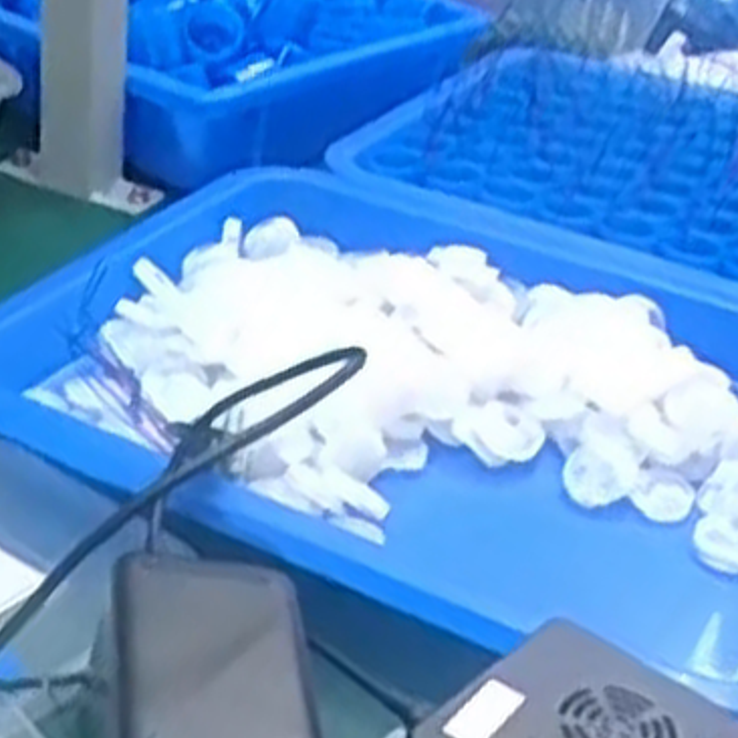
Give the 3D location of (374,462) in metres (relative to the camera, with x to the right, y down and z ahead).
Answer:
(0.002, 0.035, 0.568)

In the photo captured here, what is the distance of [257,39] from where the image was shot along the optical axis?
802 millimetres

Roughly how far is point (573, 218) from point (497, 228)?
0.134 ft

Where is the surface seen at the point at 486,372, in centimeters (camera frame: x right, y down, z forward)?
(4.6, 0.1, 61.3)

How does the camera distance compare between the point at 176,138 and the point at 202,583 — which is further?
the point at 176,138

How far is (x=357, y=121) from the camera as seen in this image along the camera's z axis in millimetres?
771

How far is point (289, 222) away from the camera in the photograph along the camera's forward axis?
0.698 metres

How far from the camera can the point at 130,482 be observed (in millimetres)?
538

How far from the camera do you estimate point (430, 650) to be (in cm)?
50.6

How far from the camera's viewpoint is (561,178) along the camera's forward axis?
0.761m

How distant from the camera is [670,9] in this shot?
1.031 meters

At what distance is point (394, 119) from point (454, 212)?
79mm

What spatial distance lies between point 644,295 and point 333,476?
192 millimetres

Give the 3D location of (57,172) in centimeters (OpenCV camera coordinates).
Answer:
(-15.8, -10.0, 76.8)

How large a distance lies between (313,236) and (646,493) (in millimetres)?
216

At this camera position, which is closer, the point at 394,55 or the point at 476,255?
the point at 476,255

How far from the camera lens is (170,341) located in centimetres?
59.8

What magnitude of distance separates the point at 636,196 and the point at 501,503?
24.3cm

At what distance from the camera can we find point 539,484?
57.8 centimetres

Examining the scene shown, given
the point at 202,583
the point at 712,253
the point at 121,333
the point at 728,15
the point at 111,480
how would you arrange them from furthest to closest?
1. the point at 728,15
2. the point at 712,253
3. the point at 121,333
4. the point at 111,480
5. the point at 202,583

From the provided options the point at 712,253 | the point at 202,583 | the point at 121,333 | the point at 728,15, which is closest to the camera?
the point at 202,583

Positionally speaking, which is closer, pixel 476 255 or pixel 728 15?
pixel 476 255

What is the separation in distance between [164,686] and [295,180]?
372 mm
